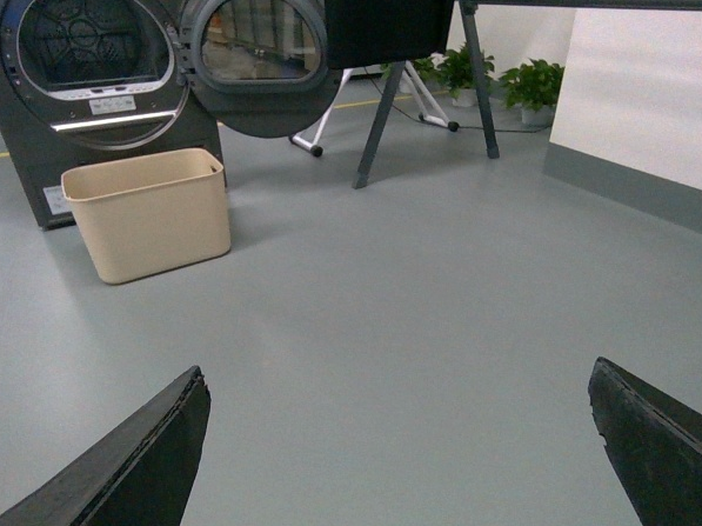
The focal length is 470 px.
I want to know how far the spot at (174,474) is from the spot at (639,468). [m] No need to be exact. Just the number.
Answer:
0.08
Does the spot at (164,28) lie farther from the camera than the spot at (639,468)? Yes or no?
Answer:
Yes
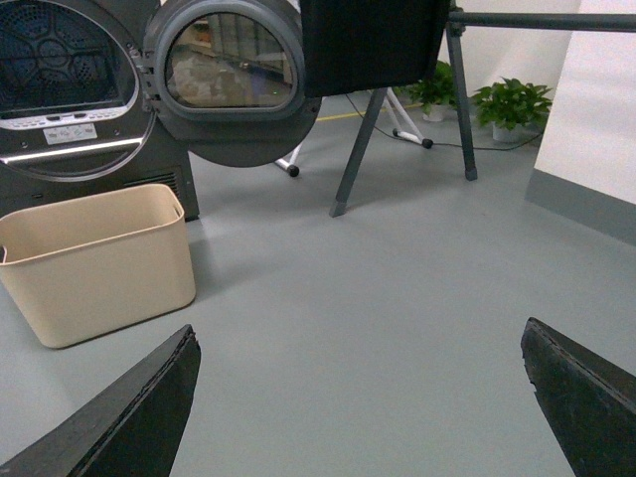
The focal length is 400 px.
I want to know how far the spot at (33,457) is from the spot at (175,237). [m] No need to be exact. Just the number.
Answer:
0.88
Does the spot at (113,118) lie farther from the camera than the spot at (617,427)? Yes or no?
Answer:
Yes
